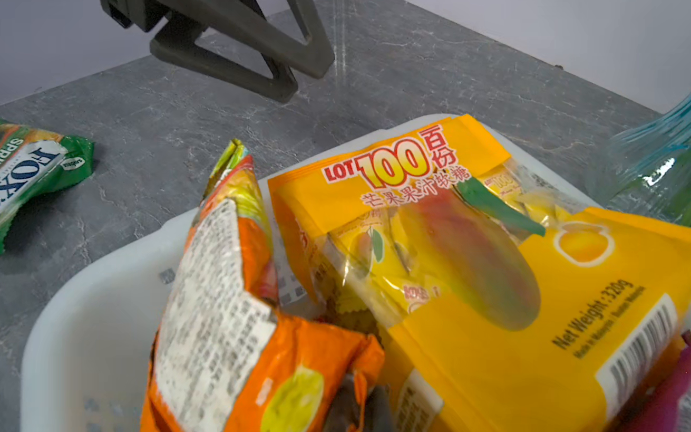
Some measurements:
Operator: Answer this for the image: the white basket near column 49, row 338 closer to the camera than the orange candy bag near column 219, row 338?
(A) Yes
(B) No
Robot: (B) No
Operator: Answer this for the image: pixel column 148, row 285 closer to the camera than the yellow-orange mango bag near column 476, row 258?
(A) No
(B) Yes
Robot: (A) No
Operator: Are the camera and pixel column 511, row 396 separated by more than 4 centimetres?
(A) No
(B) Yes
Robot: (B) Yes
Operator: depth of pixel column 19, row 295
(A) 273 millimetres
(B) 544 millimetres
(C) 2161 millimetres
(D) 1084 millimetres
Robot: (A) 273 millimetres
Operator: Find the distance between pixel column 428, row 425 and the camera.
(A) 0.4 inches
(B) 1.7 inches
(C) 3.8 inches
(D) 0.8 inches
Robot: (C) 3.8 inches
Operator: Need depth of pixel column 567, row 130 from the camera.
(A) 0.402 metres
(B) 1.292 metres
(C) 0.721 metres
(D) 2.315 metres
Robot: (A) 0.402 metres
